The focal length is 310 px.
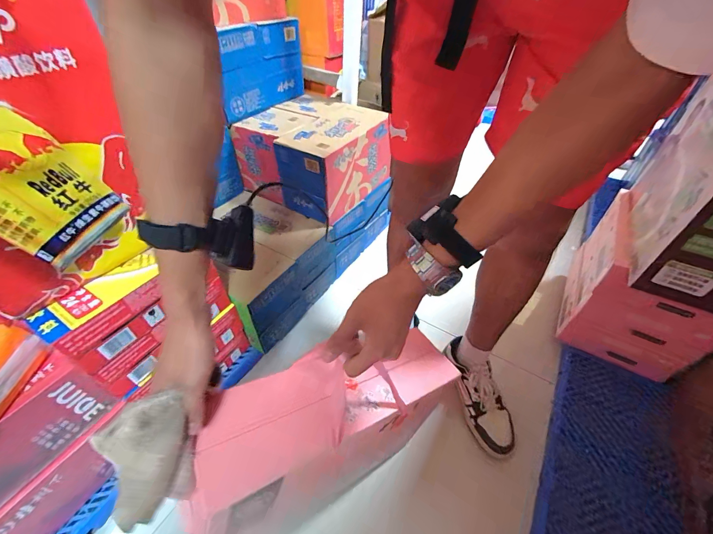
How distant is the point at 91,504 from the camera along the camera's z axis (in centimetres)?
61.9

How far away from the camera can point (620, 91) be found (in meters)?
0.227

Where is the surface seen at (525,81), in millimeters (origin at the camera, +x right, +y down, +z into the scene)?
(244, -270, 449)

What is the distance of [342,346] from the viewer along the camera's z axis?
0.353 metres

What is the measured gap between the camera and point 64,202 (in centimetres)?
43.8

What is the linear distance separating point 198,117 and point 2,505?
2.283 feet

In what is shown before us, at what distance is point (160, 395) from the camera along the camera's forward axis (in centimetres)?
31.3

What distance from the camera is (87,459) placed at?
0.591 meters

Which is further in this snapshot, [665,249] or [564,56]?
[665,249]

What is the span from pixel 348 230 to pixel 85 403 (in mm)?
740

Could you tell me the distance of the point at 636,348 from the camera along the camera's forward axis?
778mm

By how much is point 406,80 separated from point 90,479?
93.2 centimetres

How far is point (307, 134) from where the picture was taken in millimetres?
860

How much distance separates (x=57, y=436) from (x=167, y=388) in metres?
0.422

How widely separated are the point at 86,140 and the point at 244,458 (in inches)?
18.55

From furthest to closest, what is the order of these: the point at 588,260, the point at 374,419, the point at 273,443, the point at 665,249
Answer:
the point at 588,260 > the point at 665,249 > the point at 374,419 > the point at 273,443

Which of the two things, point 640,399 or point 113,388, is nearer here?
point 113,388

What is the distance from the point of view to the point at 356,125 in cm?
92.4

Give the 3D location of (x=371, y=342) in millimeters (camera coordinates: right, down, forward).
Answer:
(17, 85, 345)

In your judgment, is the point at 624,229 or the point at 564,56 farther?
the point at 624,229

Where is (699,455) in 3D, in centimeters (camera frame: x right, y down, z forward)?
(67.8, 37.4, 61.1)

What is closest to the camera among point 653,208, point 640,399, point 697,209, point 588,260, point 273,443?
point 273,443

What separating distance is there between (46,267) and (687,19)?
0.718m
